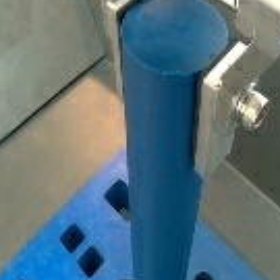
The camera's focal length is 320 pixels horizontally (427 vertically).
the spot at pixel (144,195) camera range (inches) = 6.0
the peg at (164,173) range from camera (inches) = 5.5
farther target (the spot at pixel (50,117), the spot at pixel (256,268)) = spot at pixel (50,117)
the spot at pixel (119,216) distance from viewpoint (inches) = 14.8
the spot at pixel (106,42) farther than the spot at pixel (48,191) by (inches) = 5.3
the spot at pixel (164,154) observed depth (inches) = 5.3
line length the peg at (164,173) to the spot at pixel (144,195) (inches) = 0.7
